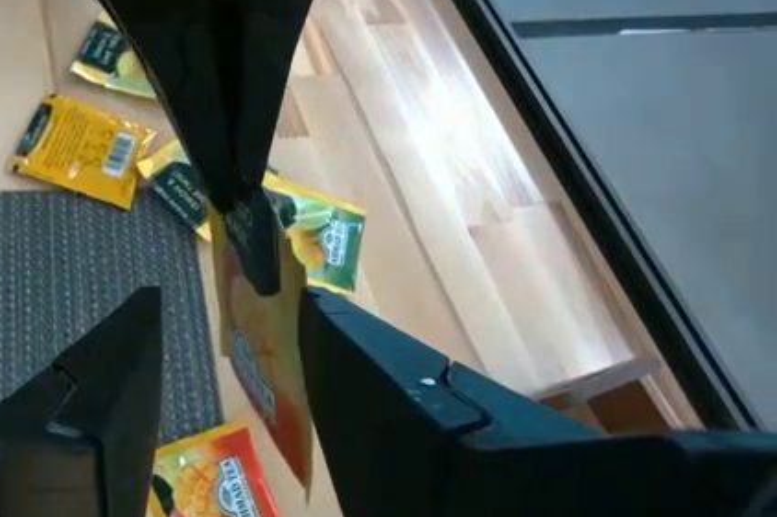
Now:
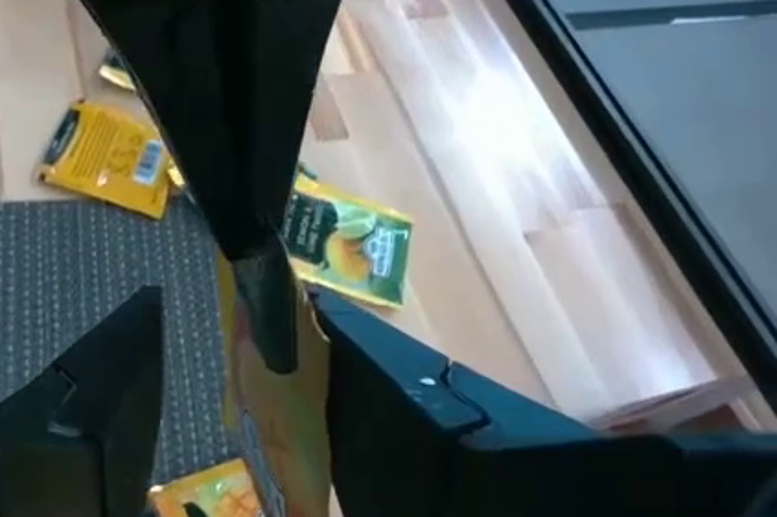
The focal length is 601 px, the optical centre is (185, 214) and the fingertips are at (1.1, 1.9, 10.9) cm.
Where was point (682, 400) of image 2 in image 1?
[601, 376]
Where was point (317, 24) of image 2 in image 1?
[291, 30]
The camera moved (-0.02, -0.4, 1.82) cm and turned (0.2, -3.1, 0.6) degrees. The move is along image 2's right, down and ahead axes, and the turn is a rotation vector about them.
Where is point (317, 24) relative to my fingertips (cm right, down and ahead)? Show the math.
In image 1: (291, 30)
Lens distortion: small
Corrected for the turn = (291, 30) rotated by (-0.2, 3.1, -0.6) degrees = (323, 29)
Disparity in x = 323 − 317 = 6 px, too small to triangulate
Depth by eye ≈ 9.3 cm
Right of the camera = (x − centre x) × depth ÷ focal length = (317 − 185) × 9.3 ÷ 601 = 2.0 cm
Down from the camera = (y − centre y) × depth ÷ focal length = (24 − 214) × 9.3 ÷ 601 = -2.9 cm
Offset = (right, down, depth) − fingertips = (2.0, -2.9, 9.3) − (1.1, 1.9, 10.9) = (0.9, -4.8, -1.6) cm
Between the fingers? no
